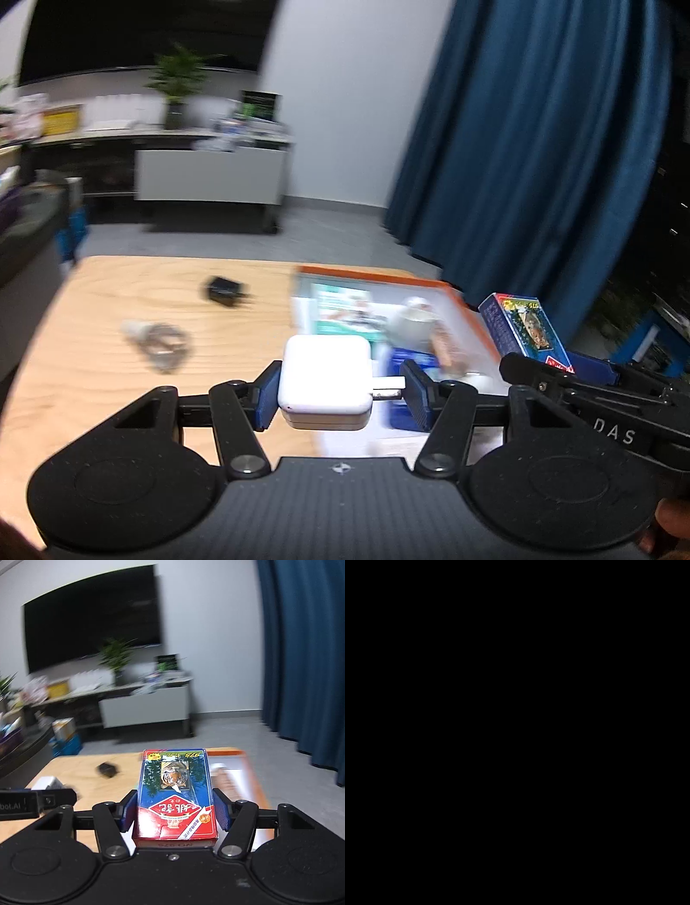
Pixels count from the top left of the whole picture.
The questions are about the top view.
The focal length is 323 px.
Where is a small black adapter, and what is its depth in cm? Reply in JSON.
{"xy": [225, 292], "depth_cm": 38.5}
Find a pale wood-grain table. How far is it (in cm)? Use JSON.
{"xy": [108, 310], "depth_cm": 32.2}
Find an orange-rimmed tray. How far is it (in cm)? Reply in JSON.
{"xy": [466, 310], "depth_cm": 43.7}
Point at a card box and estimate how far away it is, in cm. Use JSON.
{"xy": [519, 327], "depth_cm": 18.3}
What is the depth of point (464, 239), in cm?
140.7
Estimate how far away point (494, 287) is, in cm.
130.2
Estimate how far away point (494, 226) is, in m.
1.248
